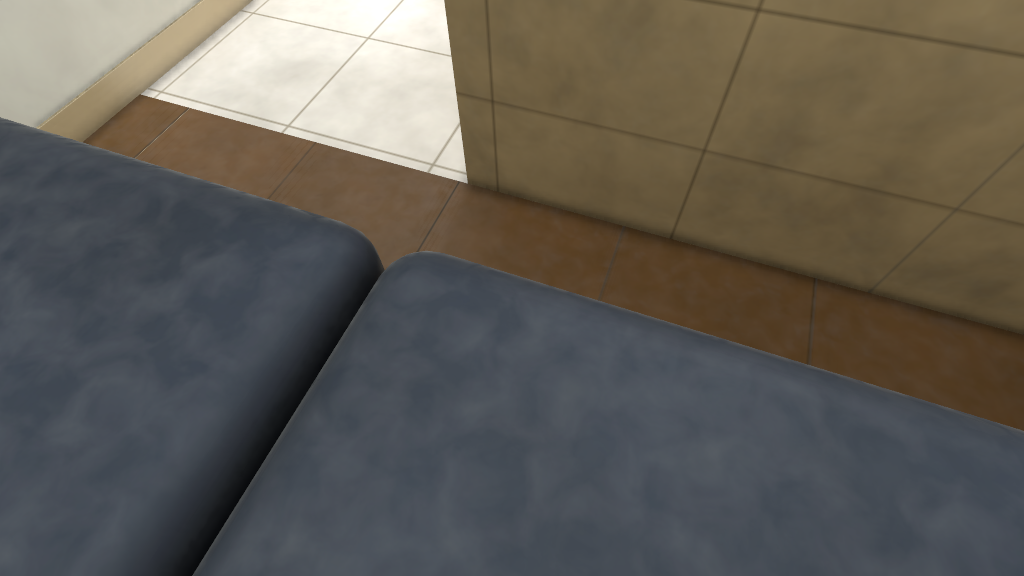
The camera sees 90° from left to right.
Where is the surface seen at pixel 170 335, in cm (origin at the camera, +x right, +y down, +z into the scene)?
(-31.2, 4.3, 47.1)

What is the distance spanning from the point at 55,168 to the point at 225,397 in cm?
39.1

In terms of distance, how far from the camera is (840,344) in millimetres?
976

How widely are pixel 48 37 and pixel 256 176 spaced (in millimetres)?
558

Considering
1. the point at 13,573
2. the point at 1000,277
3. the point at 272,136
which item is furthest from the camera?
the point at 272,136

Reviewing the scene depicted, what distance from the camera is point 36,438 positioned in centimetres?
42.2

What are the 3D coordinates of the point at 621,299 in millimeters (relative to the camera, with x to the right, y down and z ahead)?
(220, 23, 1039)

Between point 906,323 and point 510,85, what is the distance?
2.901 feet

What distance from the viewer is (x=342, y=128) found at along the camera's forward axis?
1340 mm

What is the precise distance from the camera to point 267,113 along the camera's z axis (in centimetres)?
137.8

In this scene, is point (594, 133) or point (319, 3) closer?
point (594, 133)

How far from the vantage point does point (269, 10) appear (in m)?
1.653

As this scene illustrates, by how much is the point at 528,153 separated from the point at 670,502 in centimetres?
81.9

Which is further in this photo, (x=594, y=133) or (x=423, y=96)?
(x=423, y=96)

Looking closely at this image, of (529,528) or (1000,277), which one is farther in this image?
(1000,277)

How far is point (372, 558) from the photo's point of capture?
0.369 meters

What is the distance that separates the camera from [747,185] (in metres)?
0.937

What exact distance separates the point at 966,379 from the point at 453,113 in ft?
4.058

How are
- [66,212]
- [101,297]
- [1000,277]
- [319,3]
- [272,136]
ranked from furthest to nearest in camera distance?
[319,3], [272,136], [1000,277], [66,212], [101,297]

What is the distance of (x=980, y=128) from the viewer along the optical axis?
0.718m

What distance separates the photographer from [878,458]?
0.400 metres

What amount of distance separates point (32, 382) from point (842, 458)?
677 millimetres

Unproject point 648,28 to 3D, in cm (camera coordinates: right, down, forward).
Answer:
(20.5, -39.0, 77.5)
